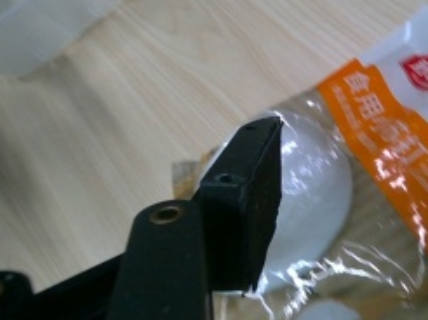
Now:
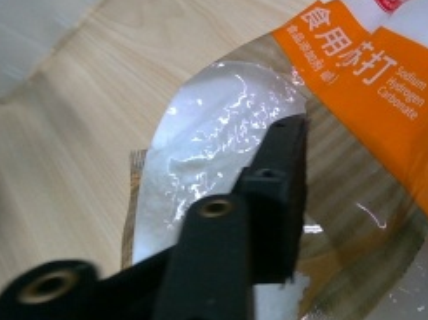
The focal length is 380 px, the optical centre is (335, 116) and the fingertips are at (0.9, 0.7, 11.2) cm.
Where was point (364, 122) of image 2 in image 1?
[399, 195]
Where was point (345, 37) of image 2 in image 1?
[379, 104]
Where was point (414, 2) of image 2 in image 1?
out of view
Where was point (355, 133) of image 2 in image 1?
[393, 203]
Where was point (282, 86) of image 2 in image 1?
[325, 139]
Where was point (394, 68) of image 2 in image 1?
[425, 156]
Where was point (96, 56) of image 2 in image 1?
[127, 53]
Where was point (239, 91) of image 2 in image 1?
[290, 138]
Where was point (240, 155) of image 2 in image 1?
[294, 197]
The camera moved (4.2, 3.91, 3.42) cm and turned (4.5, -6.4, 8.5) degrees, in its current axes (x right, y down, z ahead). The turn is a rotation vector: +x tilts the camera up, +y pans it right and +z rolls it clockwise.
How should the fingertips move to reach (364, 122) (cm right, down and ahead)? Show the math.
In image 1: (399, 195)
Lens distortion: small
Corrected for the turn = (399, 195) rotated by (-4.5, 6.4, -8.5) degrees = (459, 215)
Shift in x = 459 - 364 = 95 px
Pixels from centre = 459 - 335 = 124 px
Depth = (focal length * move right - pixels from centre * move ahead) / shift = (380 * 4.2 - 124 * 3.42) / 95 = (1596 - 424.08) / 95 = 1171.92 / 95 = 12.3 cm
Right of the camera = (x - centre x) * depth / focal length = (364 - 335) * 12.3 / 380 = 0.9 cm
Down from the camera = (y - centre y) * depth / focal length = (122 - 116) * 12.3 / 380 = 0.2 cm
From the fingertips = (right, down, depth) - fingertips = (0.9, 0.2, 12.3) - (0.9, 0.7, 11.2) = (0.0, -0.5, 1.1) cm
If I closed now, would that point be between the fingertips? maybe
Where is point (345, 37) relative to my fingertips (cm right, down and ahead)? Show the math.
In image 1: (379, 104)
Lens distortion: small
Corrected for the turn = (379, 104) rotated by (-4.5, 6.4, -8.5) degrees = (423, 124)
Shift in y = 124 - 37 = 87 px
Pixels from centre = 124 - 116 = 8 px
Depth = (focal length * move down - pixels from centre * move ahead) / shift = (380 * 3.91 - 8 * 3.42) / 87 = (1485.8 - 27.36) / 87 = 1458.44 / 87 = 16.8 cm
Right of the camera = (x - centre x) * depth / focal length = (345 - 335) * 16.8 / 380 = 0.4 cm
Down from the camera = (y - centre y) * depth / focal length = (37 - 116) * 16.8 / 380 = -3.5 cm
From the fingertips = (right, down, depth) - fingertips = (0.4, -3.5, 16.8) - (0.9, 0.7, 11.2) = (-0.5, -4.2, 5.6) cm
If I closed now, would that point be between the fingertips? no
